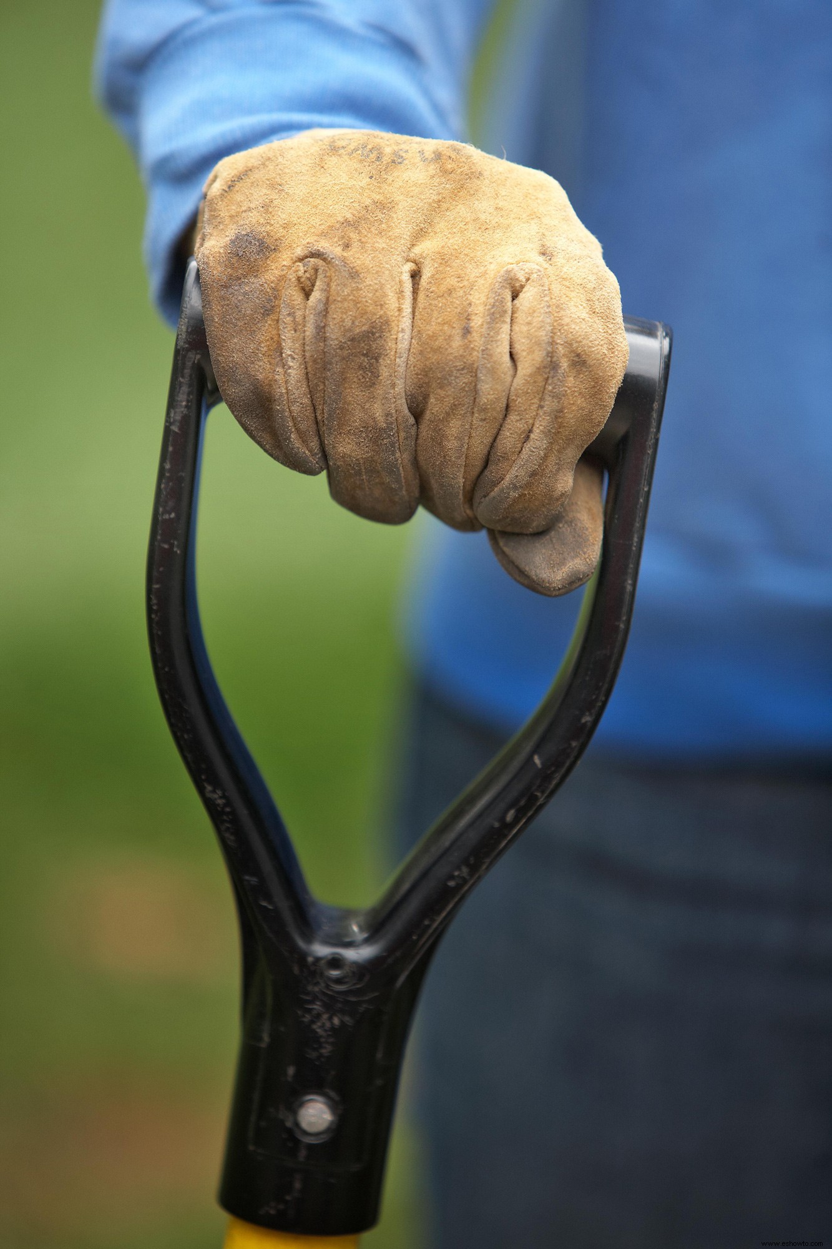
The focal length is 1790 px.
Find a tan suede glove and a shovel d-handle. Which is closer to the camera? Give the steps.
Tan suede glove: at (417, 336), depth ≈ 42.8 cm
Shovel d-handle: at (372, 950), depth ≈ 48.0 cm
Depths: 42.8 < 48.0
Closer to the camera: tan suede glove
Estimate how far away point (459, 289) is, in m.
0.424
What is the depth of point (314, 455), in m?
0.449
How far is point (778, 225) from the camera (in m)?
0.638
